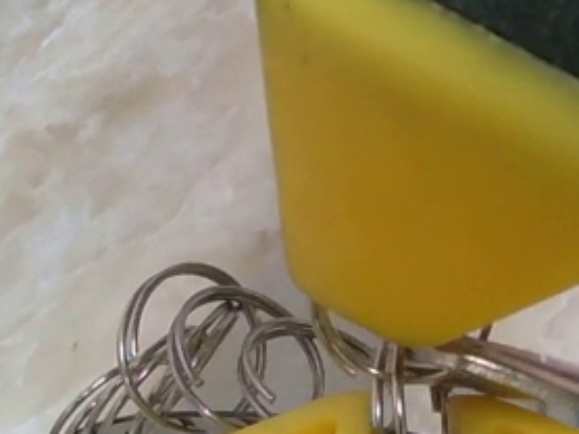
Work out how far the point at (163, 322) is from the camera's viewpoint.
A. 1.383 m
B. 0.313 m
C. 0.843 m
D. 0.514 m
B
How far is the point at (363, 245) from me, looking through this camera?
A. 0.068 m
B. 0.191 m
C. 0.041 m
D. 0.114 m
A
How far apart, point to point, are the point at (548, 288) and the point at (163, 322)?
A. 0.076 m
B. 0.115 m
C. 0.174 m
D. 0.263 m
D
